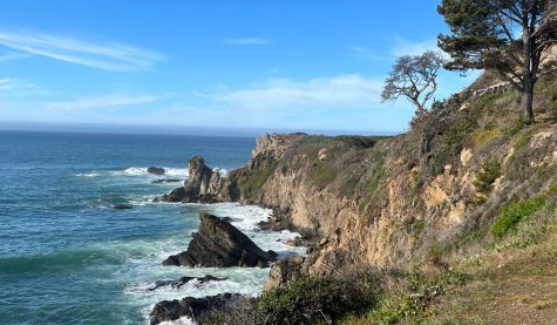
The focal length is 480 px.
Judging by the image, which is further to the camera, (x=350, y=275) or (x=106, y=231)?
(x=106, y=231)

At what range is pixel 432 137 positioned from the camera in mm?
34413

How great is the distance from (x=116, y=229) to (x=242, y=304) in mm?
48429

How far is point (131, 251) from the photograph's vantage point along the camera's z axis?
46051mm

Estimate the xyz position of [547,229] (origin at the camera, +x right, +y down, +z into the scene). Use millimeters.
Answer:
(7390, 1845, 12819)

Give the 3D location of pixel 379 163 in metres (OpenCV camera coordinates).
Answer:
(11.08, 0.14, 52.16)

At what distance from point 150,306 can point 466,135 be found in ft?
75.5

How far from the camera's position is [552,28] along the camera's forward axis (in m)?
23.9

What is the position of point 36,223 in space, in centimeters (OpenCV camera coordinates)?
(-2742, 695, 5667)

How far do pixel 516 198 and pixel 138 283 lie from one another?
27475 millimetres

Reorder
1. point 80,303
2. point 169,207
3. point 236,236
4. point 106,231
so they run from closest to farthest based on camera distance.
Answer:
point 80,303
point 236,236
point 106,231
point 169,207

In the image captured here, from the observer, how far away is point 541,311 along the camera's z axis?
7.87 metres

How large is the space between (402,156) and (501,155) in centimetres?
1692

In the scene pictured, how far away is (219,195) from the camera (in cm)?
7867

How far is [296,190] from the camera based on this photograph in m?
67.3

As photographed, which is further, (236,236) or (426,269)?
(236,236)

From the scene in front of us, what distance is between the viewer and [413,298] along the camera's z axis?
9266 mm

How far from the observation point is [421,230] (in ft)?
90.6

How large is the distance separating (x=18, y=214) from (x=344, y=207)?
1585 inches

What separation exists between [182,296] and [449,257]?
23.1m

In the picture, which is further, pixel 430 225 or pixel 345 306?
pixel 430 225

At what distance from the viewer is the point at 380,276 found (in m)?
11.2

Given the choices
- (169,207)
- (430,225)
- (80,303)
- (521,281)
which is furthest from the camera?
(169,207)
